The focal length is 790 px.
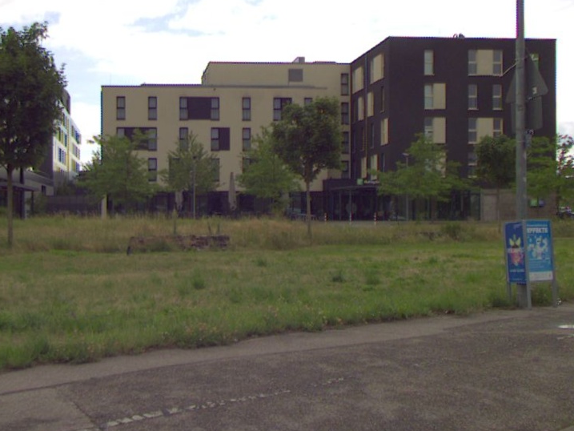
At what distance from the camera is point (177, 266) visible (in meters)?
18.1

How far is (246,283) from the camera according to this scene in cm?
1351

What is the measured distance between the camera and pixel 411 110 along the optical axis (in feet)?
242

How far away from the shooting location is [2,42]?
869 inches

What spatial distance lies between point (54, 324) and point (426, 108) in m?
67.9

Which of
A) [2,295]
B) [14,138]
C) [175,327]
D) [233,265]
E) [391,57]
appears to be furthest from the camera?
[391,57]

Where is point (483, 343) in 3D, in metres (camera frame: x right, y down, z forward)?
(2.02, 1.29, 8.74)

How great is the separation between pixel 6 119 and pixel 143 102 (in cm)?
5832

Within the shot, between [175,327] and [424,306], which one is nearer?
[175,327]

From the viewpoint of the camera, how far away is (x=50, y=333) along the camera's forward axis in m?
7.62

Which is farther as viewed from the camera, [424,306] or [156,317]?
[424,306]

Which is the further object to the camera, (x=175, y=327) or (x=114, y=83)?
(x=114, y=83)

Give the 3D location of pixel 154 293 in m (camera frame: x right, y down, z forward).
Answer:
(-2.08, 1.17, 12.23)

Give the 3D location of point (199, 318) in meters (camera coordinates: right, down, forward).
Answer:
(-1.00, 1.12, 8.95)

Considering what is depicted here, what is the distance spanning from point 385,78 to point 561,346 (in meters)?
67.9

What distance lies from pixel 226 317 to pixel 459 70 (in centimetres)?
6915

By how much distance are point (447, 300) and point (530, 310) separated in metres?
1.09

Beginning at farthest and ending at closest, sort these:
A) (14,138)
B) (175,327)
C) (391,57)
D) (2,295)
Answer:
1. (391,57)
2. (14,138)
3. (2,295)
4. (175,327)

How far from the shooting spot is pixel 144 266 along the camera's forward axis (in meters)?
18.1

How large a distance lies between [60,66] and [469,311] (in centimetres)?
1556

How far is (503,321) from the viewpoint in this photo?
10.4 meters

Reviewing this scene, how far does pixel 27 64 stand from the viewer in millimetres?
21467

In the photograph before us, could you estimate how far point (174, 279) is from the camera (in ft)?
46.3
